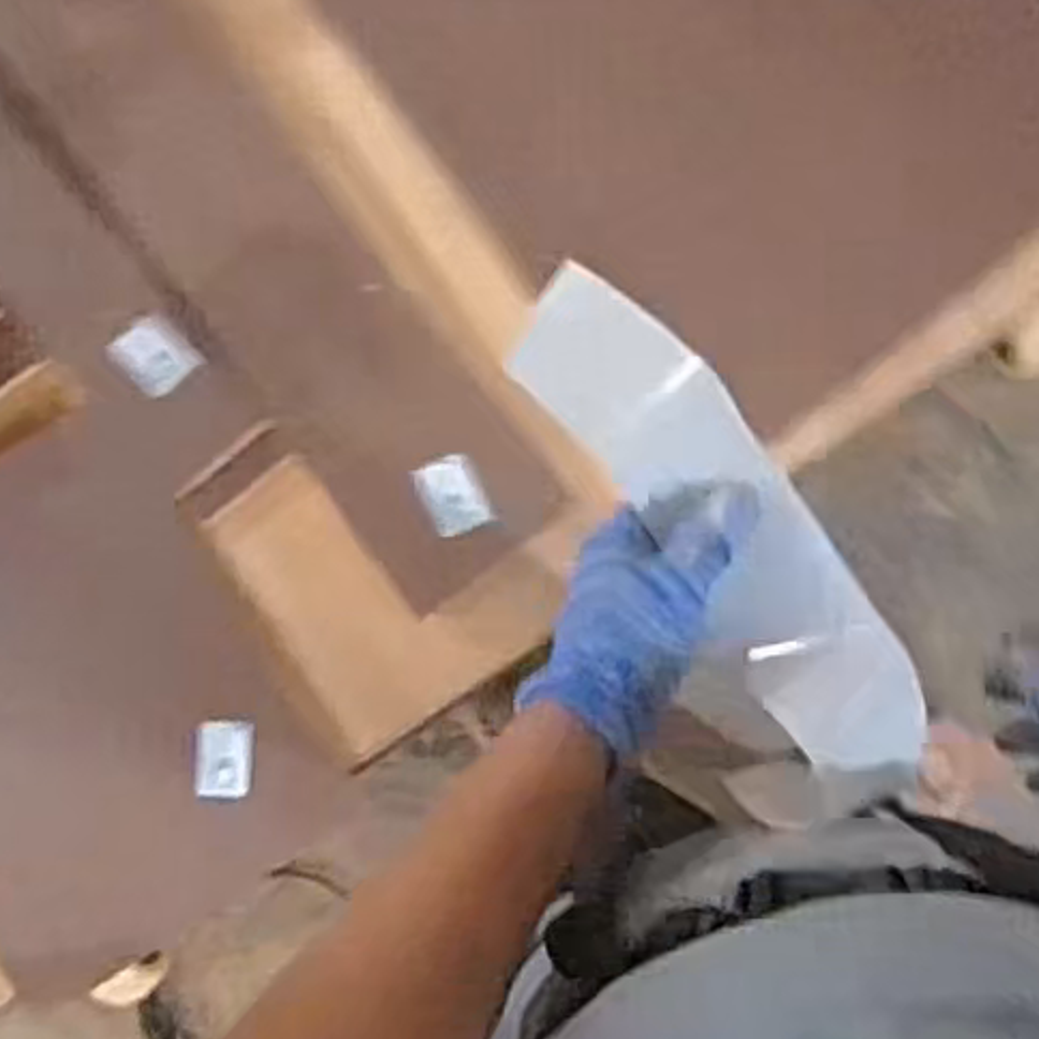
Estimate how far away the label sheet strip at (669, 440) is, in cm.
55.1
